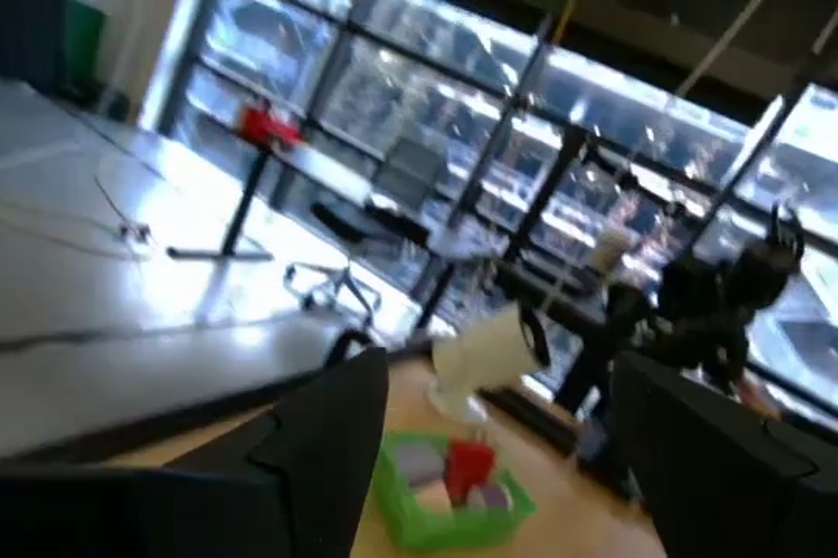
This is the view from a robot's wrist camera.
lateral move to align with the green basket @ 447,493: left 1.5 centimeters
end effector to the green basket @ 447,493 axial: 28.6 centimeters
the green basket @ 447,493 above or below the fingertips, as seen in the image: below
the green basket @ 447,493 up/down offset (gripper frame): down 29.7 centimeters
